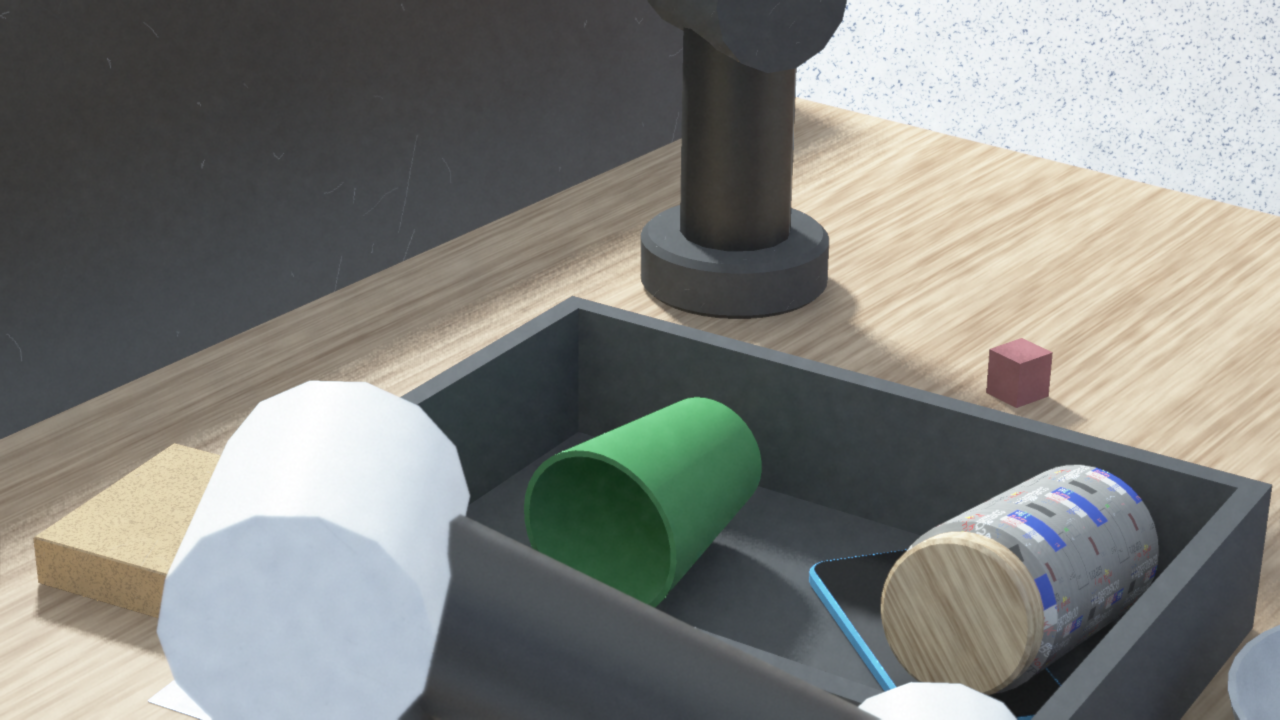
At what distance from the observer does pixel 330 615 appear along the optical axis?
1.570 ft

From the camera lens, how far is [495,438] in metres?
1.212

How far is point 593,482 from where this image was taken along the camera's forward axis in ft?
3.757

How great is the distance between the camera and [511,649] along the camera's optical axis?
51.0 centimetres

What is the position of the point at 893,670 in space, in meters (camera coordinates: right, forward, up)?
(0.111, 1.055, -0.136)

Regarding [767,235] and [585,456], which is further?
[767,235]

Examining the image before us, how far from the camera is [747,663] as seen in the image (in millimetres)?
555

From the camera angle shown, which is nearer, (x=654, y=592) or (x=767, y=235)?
(x=654, y=592)

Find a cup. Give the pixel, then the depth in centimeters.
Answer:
(620, 519), 115.5 centimeters

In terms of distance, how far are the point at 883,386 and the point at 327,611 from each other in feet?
2.344

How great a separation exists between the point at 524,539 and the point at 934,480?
201mm

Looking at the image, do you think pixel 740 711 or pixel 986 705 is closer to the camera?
pixel 740 711

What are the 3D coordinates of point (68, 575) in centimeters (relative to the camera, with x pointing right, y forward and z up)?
(-26.8, 112.6, -10.1)

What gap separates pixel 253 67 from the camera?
4.842 feet

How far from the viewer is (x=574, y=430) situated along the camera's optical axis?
1.277 metres

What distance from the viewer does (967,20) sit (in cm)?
339.0

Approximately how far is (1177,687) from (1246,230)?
1.977 feet

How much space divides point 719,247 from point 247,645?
0.964 meters
